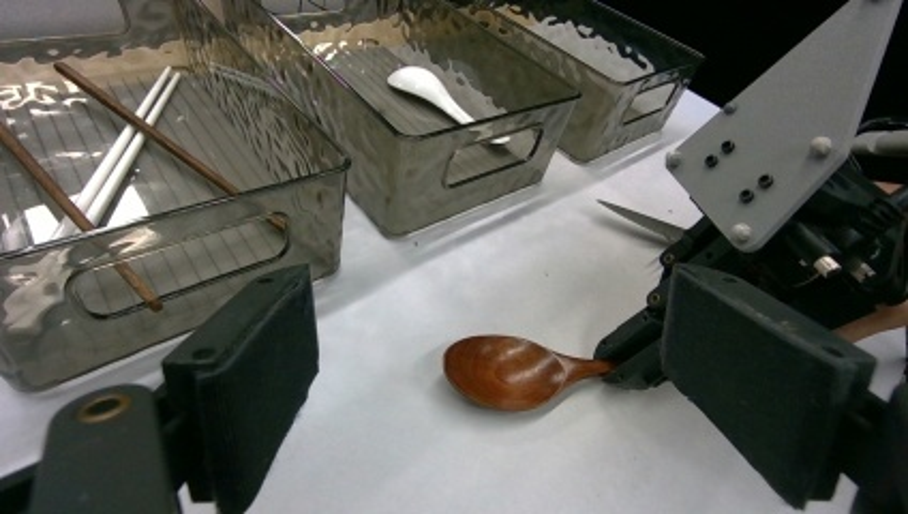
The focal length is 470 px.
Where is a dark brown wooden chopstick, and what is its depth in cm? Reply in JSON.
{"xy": [41, 176], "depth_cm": 24.9}
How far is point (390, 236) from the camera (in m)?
0.293
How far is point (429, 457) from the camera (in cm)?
20.8
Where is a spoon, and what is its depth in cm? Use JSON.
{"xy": [506, 371], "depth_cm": 22.4}
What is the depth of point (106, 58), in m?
0.342
